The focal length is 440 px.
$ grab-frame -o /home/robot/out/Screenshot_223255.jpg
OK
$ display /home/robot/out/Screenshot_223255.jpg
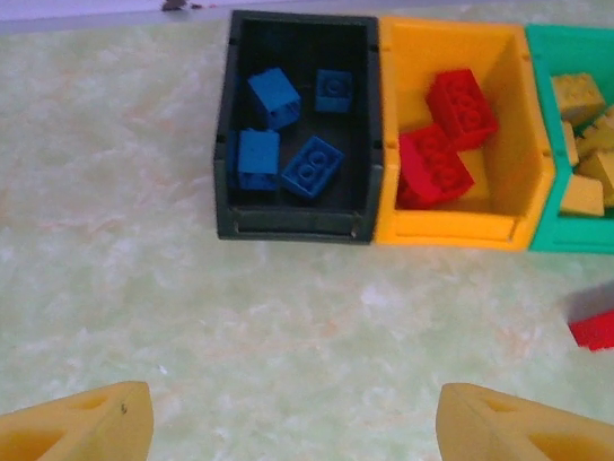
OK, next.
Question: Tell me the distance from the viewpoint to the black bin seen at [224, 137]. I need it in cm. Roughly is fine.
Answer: 32 centimetres.

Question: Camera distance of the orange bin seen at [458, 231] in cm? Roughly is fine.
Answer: 34 centimetres.

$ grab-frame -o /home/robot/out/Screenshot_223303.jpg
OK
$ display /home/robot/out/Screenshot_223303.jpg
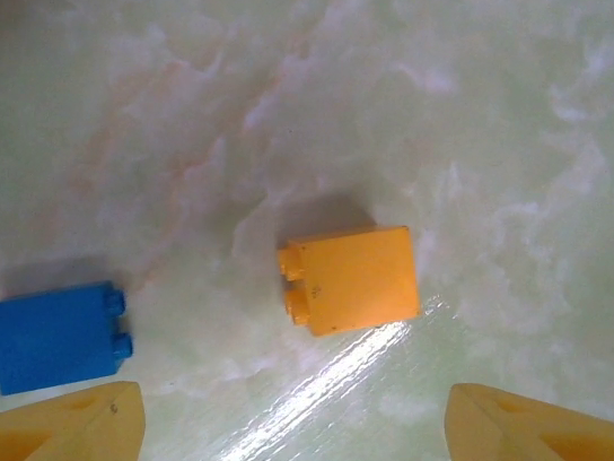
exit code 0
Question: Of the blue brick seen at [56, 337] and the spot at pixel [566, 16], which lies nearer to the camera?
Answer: The blue brick seen at [56, 337].

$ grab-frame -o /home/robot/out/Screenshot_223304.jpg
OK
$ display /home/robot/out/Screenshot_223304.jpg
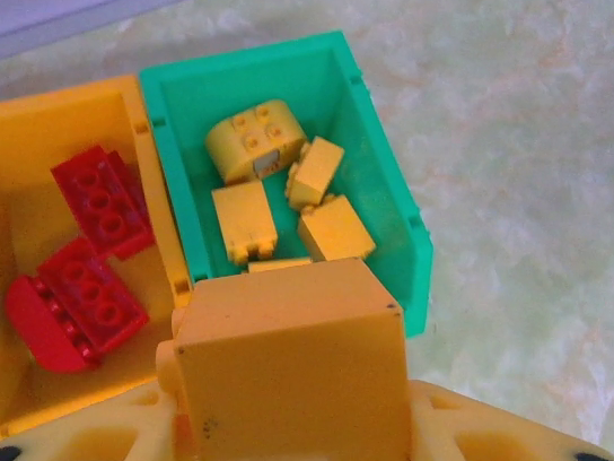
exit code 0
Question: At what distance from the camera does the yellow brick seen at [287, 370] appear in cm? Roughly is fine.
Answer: 7 centimetres.

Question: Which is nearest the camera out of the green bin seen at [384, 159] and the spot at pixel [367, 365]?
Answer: The spot at pixel [367, 365].

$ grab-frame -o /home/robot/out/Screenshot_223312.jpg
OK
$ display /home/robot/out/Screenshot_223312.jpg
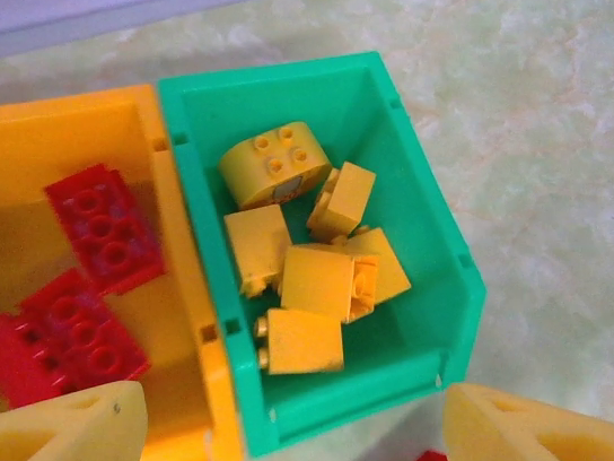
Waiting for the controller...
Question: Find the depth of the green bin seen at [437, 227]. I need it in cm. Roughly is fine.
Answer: 22 centimetres.

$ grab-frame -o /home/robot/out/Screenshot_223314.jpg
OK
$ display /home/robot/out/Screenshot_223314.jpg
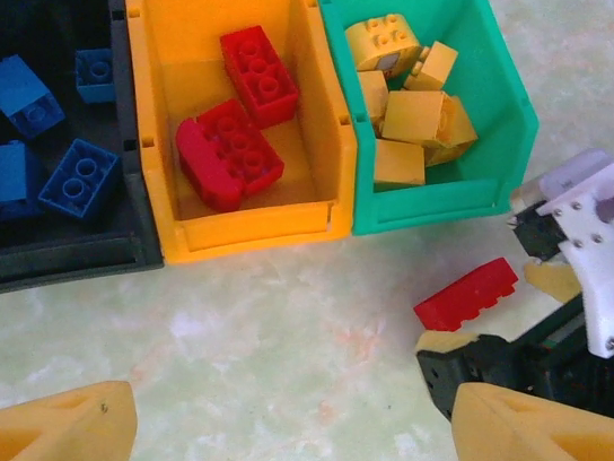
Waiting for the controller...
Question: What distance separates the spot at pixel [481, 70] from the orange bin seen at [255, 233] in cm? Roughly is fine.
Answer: 20 centimetres.

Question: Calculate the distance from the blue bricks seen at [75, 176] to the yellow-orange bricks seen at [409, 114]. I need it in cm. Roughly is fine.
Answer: 23 centimetres.

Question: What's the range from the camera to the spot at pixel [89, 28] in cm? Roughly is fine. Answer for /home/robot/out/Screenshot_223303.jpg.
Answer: 16 centimetres.

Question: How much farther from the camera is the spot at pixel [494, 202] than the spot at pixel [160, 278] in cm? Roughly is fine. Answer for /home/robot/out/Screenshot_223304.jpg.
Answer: 5 centimetres.

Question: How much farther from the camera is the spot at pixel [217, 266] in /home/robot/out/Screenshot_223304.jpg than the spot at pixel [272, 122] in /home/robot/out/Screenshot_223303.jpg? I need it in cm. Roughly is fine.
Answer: 12 centimetres.

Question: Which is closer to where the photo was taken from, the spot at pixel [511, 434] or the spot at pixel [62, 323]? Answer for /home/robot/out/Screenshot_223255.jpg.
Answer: The spot at pixel [511, 434].

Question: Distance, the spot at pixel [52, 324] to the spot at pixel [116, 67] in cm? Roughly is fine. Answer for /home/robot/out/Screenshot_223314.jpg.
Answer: 17 centimetres.

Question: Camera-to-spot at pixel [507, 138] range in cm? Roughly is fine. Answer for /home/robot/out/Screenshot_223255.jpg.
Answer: 37 centimetres.

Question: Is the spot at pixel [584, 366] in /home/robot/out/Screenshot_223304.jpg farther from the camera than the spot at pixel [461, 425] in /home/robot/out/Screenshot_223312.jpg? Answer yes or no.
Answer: Yes.

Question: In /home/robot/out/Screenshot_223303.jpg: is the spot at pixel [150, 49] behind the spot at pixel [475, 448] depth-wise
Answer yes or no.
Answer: Yes.

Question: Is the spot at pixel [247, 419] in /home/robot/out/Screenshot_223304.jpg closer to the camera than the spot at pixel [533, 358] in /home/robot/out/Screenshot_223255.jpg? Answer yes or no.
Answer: Yes.

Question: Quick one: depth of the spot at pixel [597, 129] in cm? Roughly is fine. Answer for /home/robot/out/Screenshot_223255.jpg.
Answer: 39 centimetres.

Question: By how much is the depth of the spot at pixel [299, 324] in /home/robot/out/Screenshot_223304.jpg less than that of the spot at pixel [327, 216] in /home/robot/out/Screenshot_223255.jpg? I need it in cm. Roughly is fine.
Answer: 26 centimetres.

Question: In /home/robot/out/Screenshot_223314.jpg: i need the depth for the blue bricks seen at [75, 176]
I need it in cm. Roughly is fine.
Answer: 29 centimetres.

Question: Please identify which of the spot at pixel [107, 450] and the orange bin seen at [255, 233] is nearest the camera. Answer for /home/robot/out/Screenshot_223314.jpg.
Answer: The spot at pixel [107, 450].

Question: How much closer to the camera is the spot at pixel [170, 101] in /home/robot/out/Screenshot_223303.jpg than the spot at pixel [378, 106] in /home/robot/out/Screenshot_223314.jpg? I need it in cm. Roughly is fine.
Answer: 16 centimetres.

